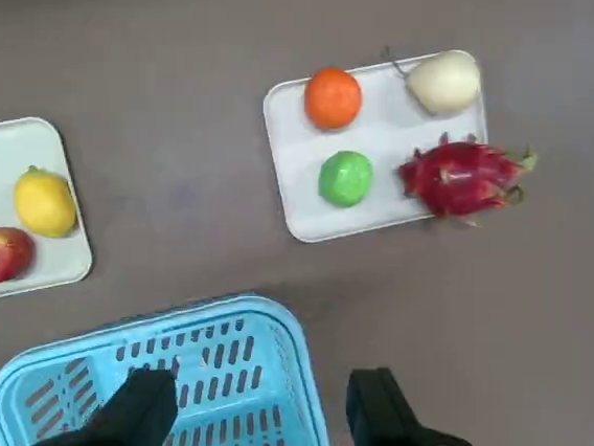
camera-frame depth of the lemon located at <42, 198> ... 48.2 centimetres.
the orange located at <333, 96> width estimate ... 6.9 centimetres.
